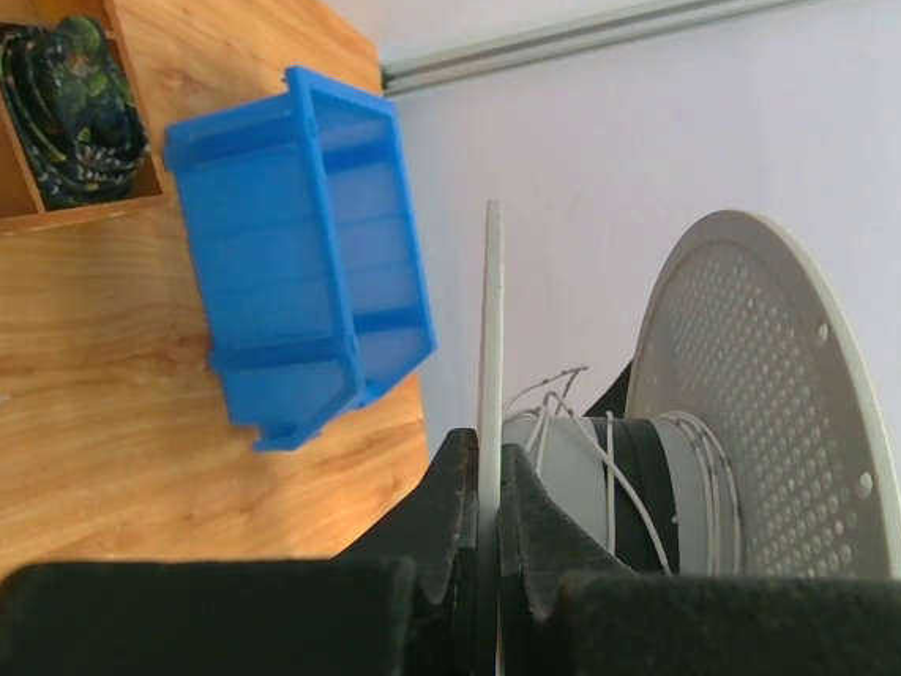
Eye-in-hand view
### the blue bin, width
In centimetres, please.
17.3

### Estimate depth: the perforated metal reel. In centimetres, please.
16.1

